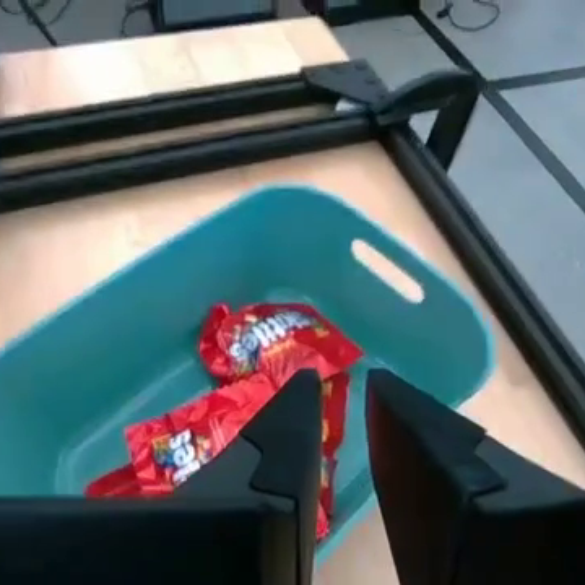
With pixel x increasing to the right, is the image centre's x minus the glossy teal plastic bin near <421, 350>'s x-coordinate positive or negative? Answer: negative
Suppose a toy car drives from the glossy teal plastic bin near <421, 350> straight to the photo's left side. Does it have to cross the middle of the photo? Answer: yes
